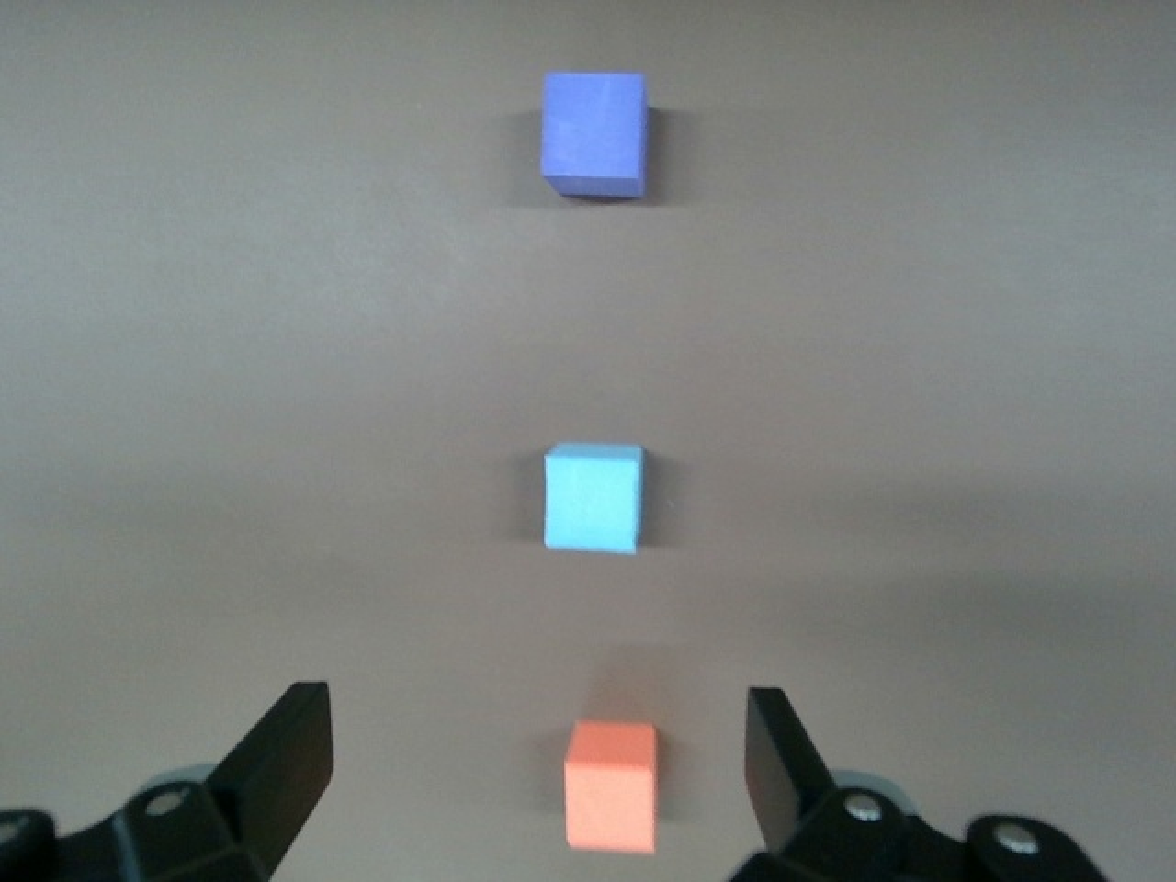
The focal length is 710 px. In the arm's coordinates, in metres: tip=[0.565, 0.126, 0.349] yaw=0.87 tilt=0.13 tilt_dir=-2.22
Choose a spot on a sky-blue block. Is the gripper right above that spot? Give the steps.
Sky-blue block: pixel (594, 478)
Spot straight below the gripper: (631, 481)
Gap right in the image ≈ -0.023 m
Gap up in the image ≈ 0.001 m
Image right, in the arm's axes = (cos(yaw), sin(yaw)) = (cos(0.87), sin(0.87)) = (0.645, 0.764)
Image up, in the arm's axes = (-sin(yaw), cos(yaw)) = (-0.764, 0.645)
Move = gap right × image right + gap up × image up = -0.023 × (0.645, 0.764) + 0.001 × (-0.764, 0.645) = (-0.016, -0.017) m
Target = tip + move = (0.565, 0.126) + (-0.016, -0.017) = (0.549, 0.109) m
Length of the move = √((-0.016)² + (-0.017)²) = 0.023 m
Lined up (within 0.02 m)? 0.023 ≥ 0.02, so no
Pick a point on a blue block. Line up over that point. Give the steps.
Blue block: pixel (594, 111)
Spot straight below the gripper: (631, 481)
Gap right in the image ≈ -0.021 m
Gap up in the image ≈ 0.224 m
Image right, in the arm's axes = (cos(yaw), sin(yaw)) = (cos(0.87), sin(0.87)) = (0.645, 0.764)
Image up, in the arm's axes = (-sin(yaw), cos(yaw)) = (-0.764, 0.645)
Move = gap right × image right + gap up × image up = -0.021 × (0.645, 0.764) + 0.224 × (-0.764, 0.645) = (-0.185, 0.128) m
Target = tip + move = (0.565, 0.126) + (-0.185, 0.128) = (0.380, 0.254) m
Length of the move = √((-0.185)² + 0.128²) = 0.225 m
Lined up before the move (within 0.02 m)? 0.225 ≥ 0.02, so no
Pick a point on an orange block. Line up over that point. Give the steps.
Orange block: pixel (610, 763)
Spot straight below the gripper: (631, 481)
Gap right in the image ≈ -0.016 m
Gap up in the image ≈ -0.207 m
Image right, in the arm's axes = (cos(yaw), sin(yaw)) = (cos(0.87), sin(0.87)) = (0.645, 0.764)
Image up, in the arm's axes = (-sin(yaw), cos(yaw)) = (-0.764, 0.645)
Move = gap right × image right + gap up × image up = -0.016 × (0.645, 0.764) + (-0.207) × (-0.764, 0.645) = (0.148, -0.146) m
Target = tip + move = (0.565, 0.126) + (0.148, -0.146) = (0.713, -0.020) m
Length of the move = √(0.148² + (-0.146)²) = 0.208 m
Lined up before the move (within 0.02 m)? 0.208 ≥ 0.02, so no
